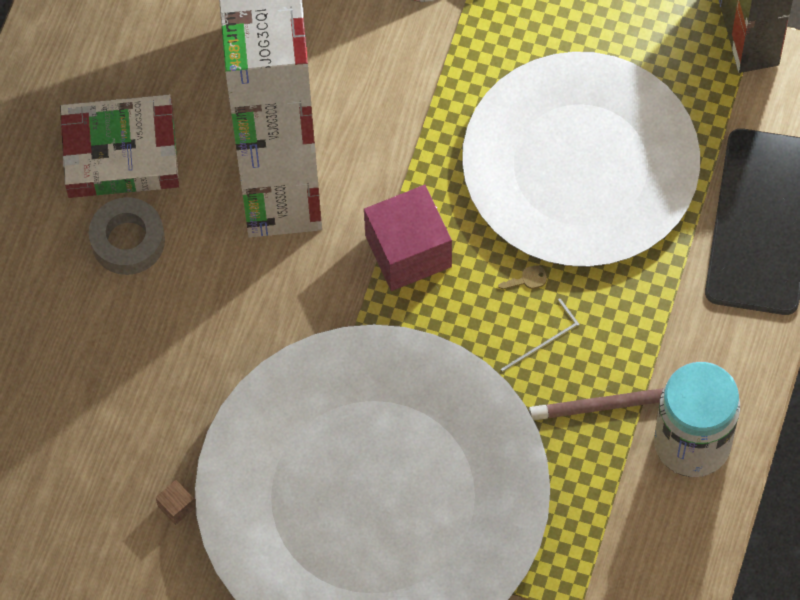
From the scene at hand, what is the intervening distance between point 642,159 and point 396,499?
0.348 metres

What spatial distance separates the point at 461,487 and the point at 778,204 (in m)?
0.346

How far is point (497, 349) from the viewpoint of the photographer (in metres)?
2.508

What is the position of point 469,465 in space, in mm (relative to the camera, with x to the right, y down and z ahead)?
(53, 127, 2466)

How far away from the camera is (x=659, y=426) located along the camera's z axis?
242.4cm

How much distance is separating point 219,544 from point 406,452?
0.533 feet

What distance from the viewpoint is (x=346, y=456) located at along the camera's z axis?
247.0 cm

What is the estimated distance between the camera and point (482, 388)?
8.128 ft

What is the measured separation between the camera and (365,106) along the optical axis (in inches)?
102.23

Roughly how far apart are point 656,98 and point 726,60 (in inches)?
2.88

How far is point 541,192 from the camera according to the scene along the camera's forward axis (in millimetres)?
2557

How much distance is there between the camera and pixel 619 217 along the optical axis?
2.546 metres

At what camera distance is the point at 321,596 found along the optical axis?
7.947 ft

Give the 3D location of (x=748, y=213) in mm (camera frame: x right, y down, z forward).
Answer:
(276, -69, 2545)

